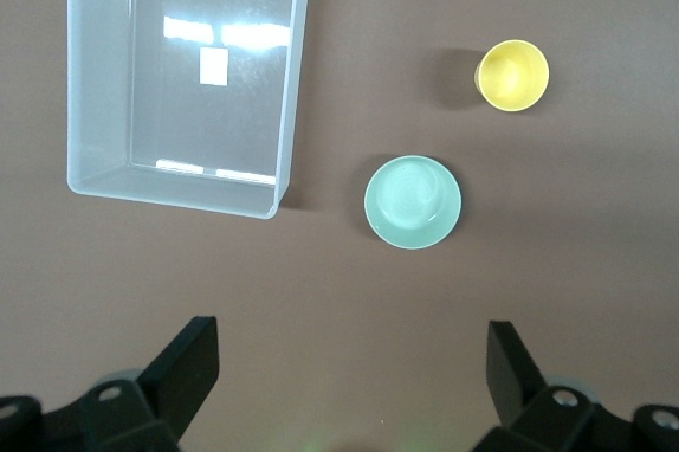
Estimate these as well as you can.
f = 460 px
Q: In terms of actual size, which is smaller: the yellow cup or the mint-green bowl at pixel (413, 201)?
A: yellow cup
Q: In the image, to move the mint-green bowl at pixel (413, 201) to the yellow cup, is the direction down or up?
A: up
